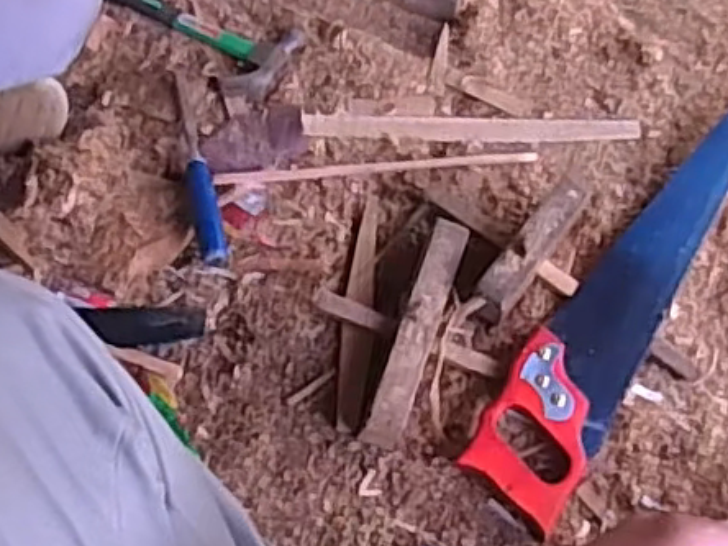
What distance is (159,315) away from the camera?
836 millimetres

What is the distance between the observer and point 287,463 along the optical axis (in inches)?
30.84

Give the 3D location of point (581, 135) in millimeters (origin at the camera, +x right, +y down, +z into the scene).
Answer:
(201, -128, 902)

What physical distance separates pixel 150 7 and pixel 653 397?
60.4cm

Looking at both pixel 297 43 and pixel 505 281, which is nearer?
pixel 505 281

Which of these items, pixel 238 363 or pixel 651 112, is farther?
pixel 651 112

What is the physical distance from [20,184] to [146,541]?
21.51 inches

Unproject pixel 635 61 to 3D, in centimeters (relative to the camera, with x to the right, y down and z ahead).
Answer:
(26.2, -20.4, 93.8)

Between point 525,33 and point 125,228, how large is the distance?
427mm

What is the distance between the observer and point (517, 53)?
0.947 m

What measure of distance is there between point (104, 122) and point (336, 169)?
22.6 centimetres

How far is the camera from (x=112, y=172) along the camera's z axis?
2.901 ft

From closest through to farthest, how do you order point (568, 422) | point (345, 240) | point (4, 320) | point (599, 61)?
point (4, 320)
point (568, 422)
point (345, 240)
point (599, 61)

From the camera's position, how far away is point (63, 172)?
87.7 centimetres

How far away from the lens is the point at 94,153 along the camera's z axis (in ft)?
2.932

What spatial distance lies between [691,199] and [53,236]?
0.552 meters

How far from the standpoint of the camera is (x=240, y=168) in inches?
34.98

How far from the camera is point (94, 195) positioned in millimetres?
870

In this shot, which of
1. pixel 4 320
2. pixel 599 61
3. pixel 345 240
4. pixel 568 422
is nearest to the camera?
pixel 4 320

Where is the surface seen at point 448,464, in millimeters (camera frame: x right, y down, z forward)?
(68, 153, 783)

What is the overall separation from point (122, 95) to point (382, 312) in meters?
0.341

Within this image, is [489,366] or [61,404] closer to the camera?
[61,404]

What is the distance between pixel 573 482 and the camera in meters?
0.756
